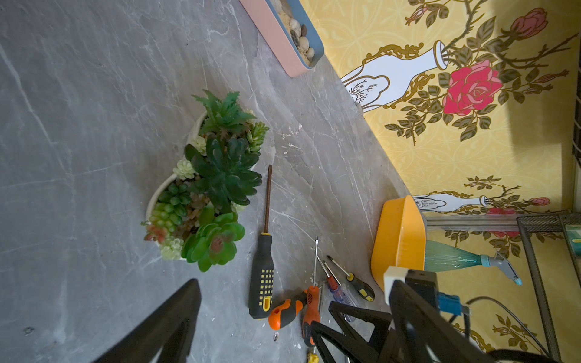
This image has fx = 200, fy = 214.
From where this photo was taken, how far away is point (x=208, y=151) (cm)? Answer in a sentence.
Point (x=208, y=151) is at a depth of 18.5 cm.
Measure how much further back point (x=425, y=112) is relative to point (x=85, y=41). [cm] Answer in a sentence.
Along the optical axis, point (x=425, y=112) is offset behind point (x=85, y=41) by 36.3 cm.
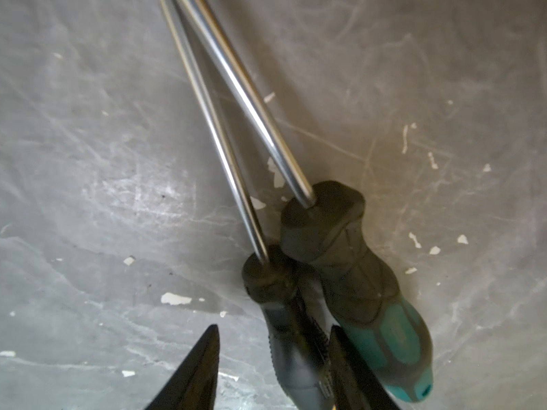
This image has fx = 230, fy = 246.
From where this photo was taken, how far away is point (x=155, y=332) (cm)? Answer in a sentence.
Point (x=155, y=332) is at a depth of 10.9 cm.
